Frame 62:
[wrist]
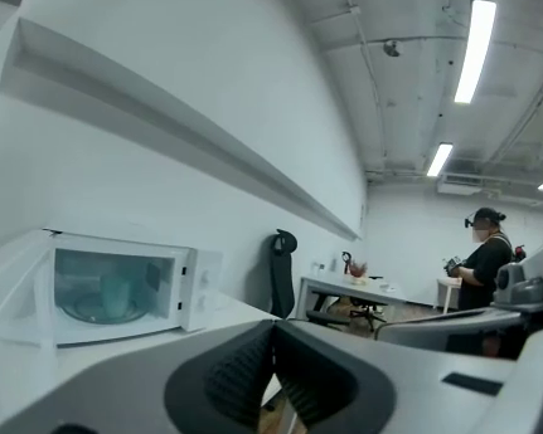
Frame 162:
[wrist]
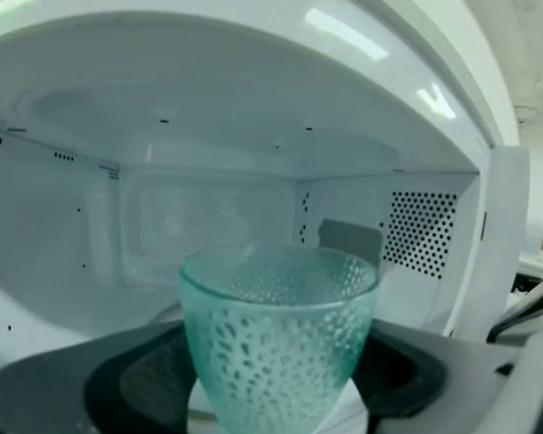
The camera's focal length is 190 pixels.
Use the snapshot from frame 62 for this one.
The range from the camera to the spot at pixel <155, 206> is 0.66 meters.
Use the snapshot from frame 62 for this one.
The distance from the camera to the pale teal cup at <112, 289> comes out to 0.35 meters.
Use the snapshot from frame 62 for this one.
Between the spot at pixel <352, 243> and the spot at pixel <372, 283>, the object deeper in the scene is the spot at pixel <352, 243>.
